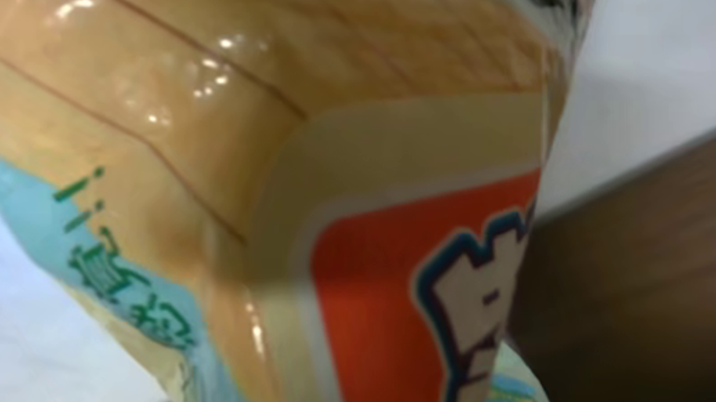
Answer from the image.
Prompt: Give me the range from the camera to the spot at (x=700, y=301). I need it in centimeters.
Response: roughly 17.9 cm

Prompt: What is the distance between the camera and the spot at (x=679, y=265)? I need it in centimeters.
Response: roughly 19.0 cm

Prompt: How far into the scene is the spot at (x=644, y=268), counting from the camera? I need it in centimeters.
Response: roughly 19.6 cm

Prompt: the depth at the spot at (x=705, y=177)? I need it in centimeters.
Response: roughly 20.5 cm

